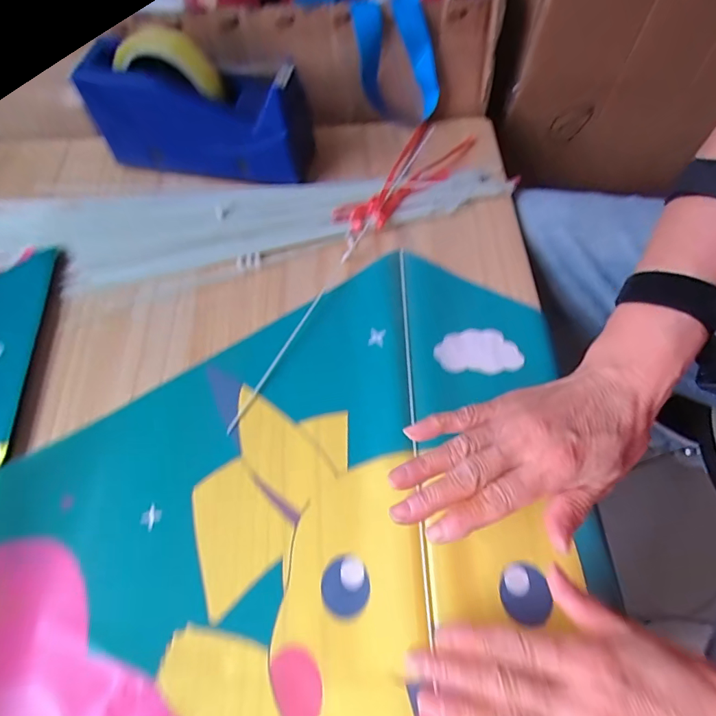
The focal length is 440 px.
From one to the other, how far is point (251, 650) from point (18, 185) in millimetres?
550

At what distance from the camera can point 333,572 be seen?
301 mm

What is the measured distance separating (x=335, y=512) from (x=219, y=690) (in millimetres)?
126

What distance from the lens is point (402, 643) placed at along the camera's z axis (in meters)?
0.283

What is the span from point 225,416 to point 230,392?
0.065ft

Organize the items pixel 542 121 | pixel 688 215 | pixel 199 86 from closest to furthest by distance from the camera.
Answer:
pixel 688 215 < pixel 199 86 < pixel 542 121

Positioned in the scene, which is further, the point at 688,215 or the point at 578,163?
the point at 578,163

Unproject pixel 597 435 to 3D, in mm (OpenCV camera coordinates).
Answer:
(136, 44, 252)

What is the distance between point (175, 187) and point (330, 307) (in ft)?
0.726

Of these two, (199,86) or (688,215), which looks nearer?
(688,215)

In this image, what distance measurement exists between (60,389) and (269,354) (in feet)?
0.630

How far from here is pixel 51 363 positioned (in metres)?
0.393

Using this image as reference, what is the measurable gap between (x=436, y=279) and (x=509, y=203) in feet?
0.398

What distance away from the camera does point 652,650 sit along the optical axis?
0.231 m

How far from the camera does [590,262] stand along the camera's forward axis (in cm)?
42.0

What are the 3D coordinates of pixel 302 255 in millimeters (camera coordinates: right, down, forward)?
(-53, -97, 421)

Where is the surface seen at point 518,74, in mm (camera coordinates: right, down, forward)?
(180, -317, 495)

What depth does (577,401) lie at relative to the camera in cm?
26.9

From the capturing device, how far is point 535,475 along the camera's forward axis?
0.250m

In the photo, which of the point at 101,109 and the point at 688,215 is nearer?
the point at 688,215

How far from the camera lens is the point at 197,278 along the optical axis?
0.413m

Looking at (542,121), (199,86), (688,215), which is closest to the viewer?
(688,215)

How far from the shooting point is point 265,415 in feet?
1.140
